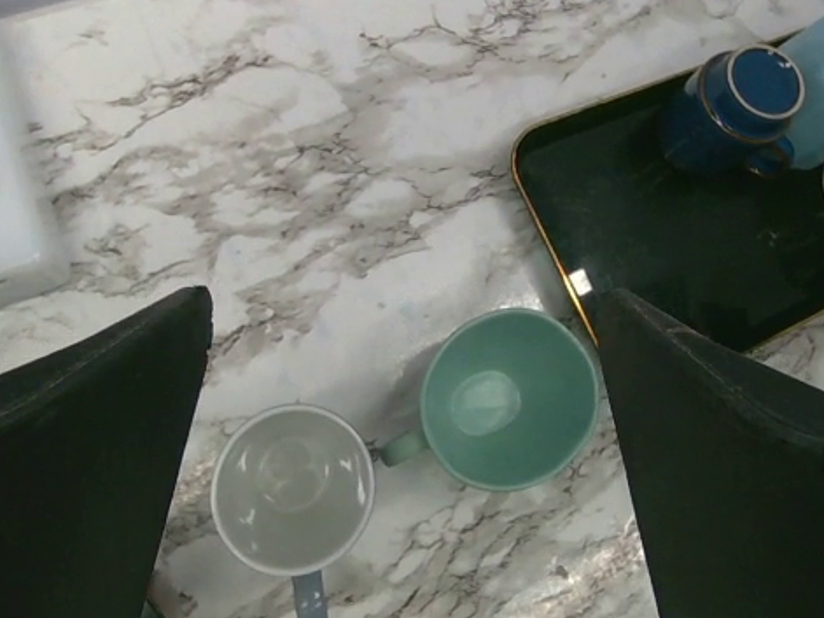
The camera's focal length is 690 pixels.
1. Where should a robot be, right or left of the tray at pixel [735, 252], to pull it away from the side edge of the picture it's nearest?
Left
2. If the dark blue mug at pixel [728, 118] and the teal cup at pixel [509, 386] swapped places, on which side of the teal cup at pixel [509, 386] would the dark blue mug at pixel [728, 118] then be in the image, right or left?
Left
3. Two claims: the dark blue mug at pixel [728, 118] is to the left of the teal cup at pixel [509, 386], or the dark blue mug at pixel [728, 118] is to the right of the teal cup at pixel [509, 386], from the camera's view. Which direction appears in the true claim: left or right?
Right
4. When a scanner sweeps this picture from top to bottom, does it reach the teal cup at pixel [509, 386] earlier than the dark blue mug at pixel [728, 118]?
No
